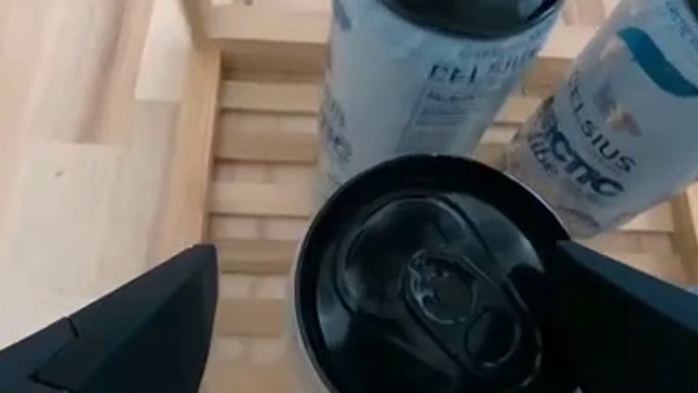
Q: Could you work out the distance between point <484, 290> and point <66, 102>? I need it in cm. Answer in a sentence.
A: The straight-line distance between point <484, 290> and point <66, 102> is 24.8 centimeters.
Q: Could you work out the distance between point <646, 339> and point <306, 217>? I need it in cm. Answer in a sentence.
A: The straight-line distance between point <646, 339> and point <306, 217> is 20.5 centimeters.
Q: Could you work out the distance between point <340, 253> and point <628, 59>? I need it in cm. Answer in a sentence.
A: The straight-line distance between point <340, 253> and point <628, 59> is 10.4 centimeters.
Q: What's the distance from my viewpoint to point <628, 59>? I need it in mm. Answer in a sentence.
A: Point <628, 59> appears at a camera distance of 162 millimeters.
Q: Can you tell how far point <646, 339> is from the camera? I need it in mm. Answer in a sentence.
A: Along the camera's viewing axis, point <646, 339> is 80 millimeters out.
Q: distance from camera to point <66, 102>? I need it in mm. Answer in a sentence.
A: Seen from the camera, point <66, 102> lies at a depth of 286 millimeters.
